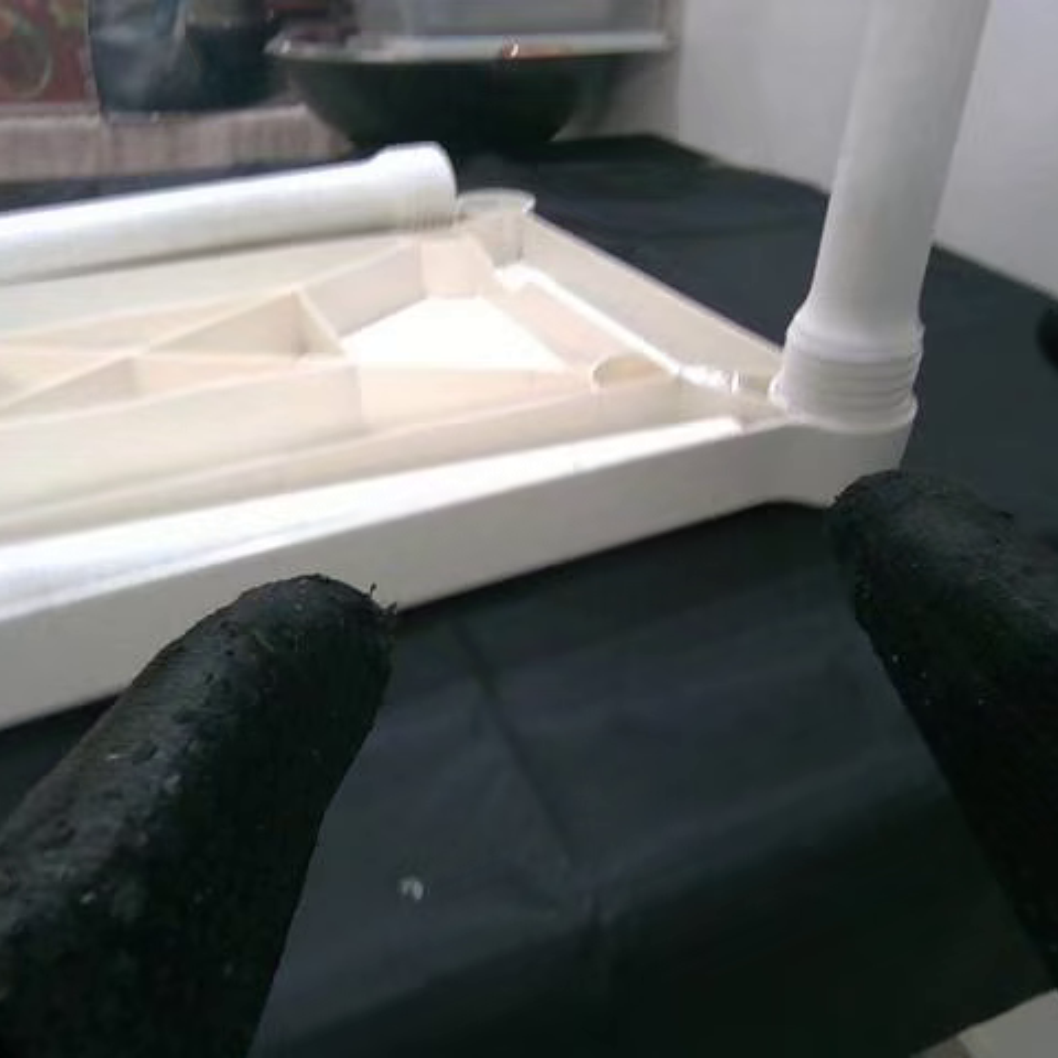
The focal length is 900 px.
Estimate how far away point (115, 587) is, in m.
0.21
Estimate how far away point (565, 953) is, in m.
0.18
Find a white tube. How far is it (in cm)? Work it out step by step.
Pixel: (400, 188)
Edge pixels: (155, 192), (164, 256)
Size in pixels = √((164 − 155)² + (256 − 192)²) = 65 px
Physical size ≈ 3.1 cm
Distance = focal length × physical size / size in pixels = 900 × 3.1 / 65 = 42.9 cm
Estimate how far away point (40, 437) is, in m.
0.30
